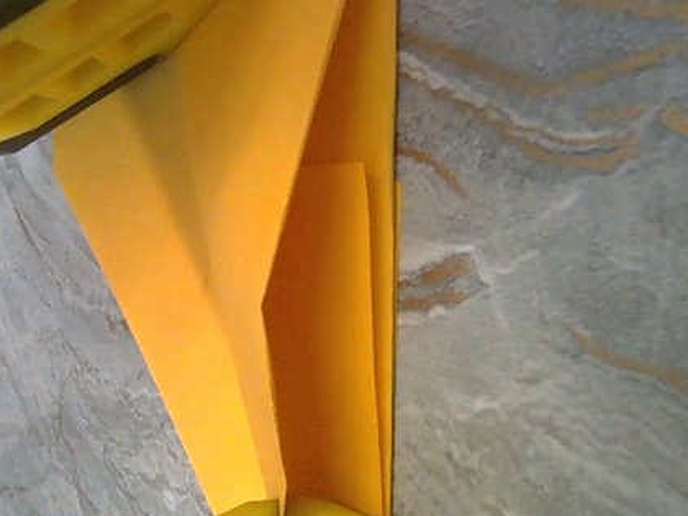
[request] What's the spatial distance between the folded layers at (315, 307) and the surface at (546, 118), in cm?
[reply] 3.9 centimetres.
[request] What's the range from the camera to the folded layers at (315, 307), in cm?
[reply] 8.9 centimetres.
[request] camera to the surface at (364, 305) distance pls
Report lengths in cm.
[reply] 8.3 centimetres.
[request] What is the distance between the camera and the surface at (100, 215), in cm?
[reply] 13.8 centimetres.
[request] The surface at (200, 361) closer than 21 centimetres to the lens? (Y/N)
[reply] Y.
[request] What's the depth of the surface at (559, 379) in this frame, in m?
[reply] 0.067 metres.
